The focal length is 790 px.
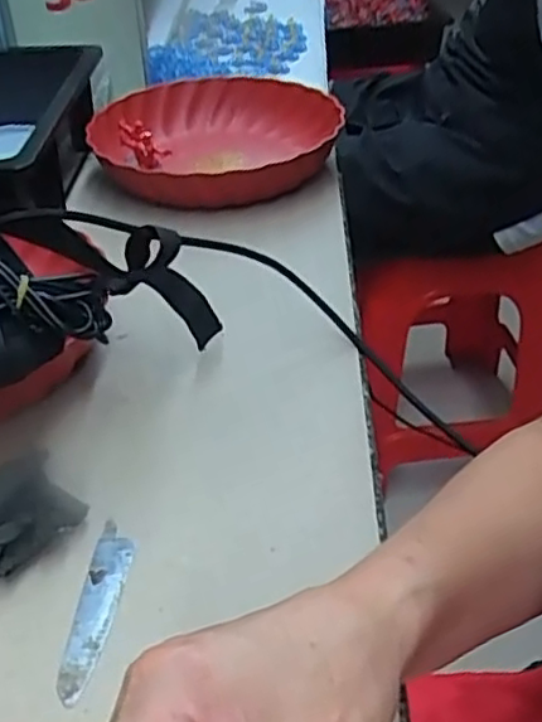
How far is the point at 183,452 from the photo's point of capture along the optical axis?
47.6cm

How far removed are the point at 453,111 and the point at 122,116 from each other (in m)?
0.465

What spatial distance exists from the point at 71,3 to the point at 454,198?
0.511m

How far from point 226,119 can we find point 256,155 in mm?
68

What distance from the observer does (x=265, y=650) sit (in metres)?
0.219

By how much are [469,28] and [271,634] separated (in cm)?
97.7

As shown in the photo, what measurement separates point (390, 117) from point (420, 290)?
24.7cm

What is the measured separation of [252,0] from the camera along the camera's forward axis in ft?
4.037

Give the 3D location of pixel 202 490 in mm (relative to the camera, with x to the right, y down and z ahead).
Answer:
(-40, 75, 453)

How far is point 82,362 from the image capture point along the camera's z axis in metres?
0.526

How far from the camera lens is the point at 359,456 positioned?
0.470 m

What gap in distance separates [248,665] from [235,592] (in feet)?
0.612

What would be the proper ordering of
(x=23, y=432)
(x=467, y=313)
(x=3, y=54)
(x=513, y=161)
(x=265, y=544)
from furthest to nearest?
(x=467, y=313), (x=513, y=161), (x=3, y=54), (x=23, y=432), (x=265, y=544)

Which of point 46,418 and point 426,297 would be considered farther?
point 426,297

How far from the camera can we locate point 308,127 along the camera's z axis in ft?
2.648

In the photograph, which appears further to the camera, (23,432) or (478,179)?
(478,179)

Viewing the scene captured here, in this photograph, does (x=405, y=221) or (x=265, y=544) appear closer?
(x=265, y=544)

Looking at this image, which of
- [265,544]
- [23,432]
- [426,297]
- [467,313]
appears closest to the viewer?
[265,544]

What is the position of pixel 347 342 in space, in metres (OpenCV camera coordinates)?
(0.053, -0.013, 0.554)

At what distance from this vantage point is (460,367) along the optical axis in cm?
167.4

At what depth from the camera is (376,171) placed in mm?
1023

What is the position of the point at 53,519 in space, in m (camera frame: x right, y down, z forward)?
(-0.114, 0.084, 0.406)

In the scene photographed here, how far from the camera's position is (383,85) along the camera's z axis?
1166 mm
